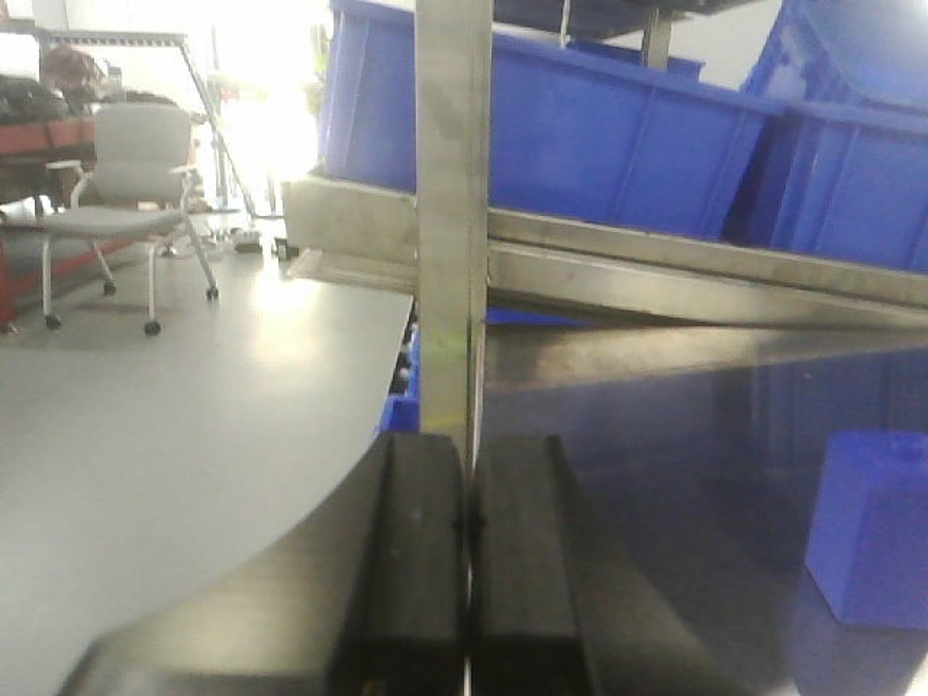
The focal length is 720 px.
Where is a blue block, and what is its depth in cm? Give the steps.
Pixel: (867, 540)
Opposite edges: (867, 431), (867, 625)
Size in pixels = 625 - 431 = 194 px
Real size ≈ 7.9 cm
Depth = focal length × real size / size in pixels = 720 × 7.9 / 194 = 29.3 cm
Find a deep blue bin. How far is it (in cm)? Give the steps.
Pixel: (843, 189)
Opposite edges: (836, 257), (858, 110)
Size in pixels = √((858 - 836)² + (257 - 110)²) = 149 px
Real size ≈ 14.2 cm
Depth = focal length × real size / size in pixels = 720 × 14.2 / 149 = 68.6 cm
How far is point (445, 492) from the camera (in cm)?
10.0
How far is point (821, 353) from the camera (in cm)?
60.6
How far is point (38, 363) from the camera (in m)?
2.33
